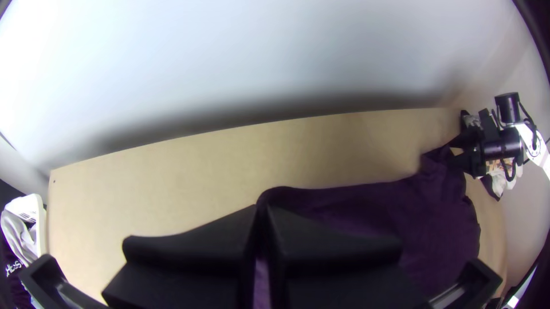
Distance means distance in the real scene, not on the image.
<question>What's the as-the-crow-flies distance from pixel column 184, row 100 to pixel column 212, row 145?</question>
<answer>0.150 meters</answer>
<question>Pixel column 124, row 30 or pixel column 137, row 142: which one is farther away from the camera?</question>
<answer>pixel column 137, row 142</answer>
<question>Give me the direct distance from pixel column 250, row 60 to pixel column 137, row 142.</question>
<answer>0.329 meters</answer>
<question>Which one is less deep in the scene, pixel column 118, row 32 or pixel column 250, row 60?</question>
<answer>pixel column 118, row 32</answer>
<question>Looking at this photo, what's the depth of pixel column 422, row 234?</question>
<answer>0.218 meters</answer>
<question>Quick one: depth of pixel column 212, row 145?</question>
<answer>0.270 meters</answer>
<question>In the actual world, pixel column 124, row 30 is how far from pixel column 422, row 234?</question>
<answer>0.550 meters</answer>
